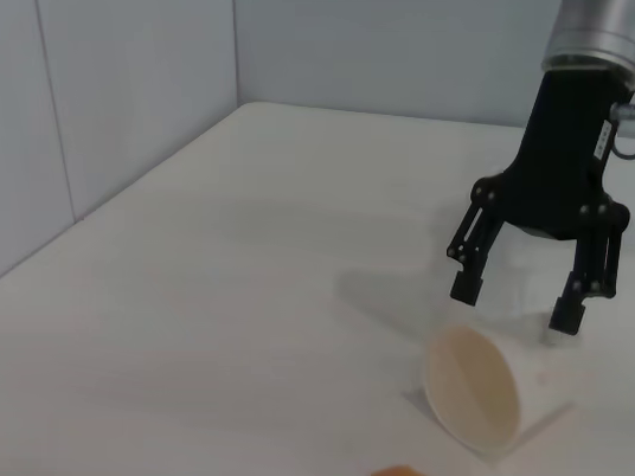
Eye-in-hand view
**Question:** What's the distance to the grey wall panel at (71, 83) from the camera position?
[A] 38.2 inches
[B] 16.5 inches
[C] 25.1 inches
[D] 58.2 inches
**Answer:** C

**Question:** Camera-to-cup at (485, 384) range?
[A] 16.8 inches
[B] 34.2 inches
[C] 140.5 inches
[D] 69.3 inches
**Answer:** A

**Question:** Report the depth value at the surface at (519, 355).
[A] 23.3 inches
[B] 16.6 inches
**Answer:** B

**Question:** Camera-to-surface at (103, 469) range?
[A] 8.9 inches
[B] 15.8 inches
[C] 28.0 inches
[D] 5.0 inches
**Answer:** B

**Question:** What's nearer the camera in this picture, the surface at (337, 124) or the surface at (51, 284)?
[A] the surface at (51, 284)
[B] the surface at (337, 124)
**Answer:** A

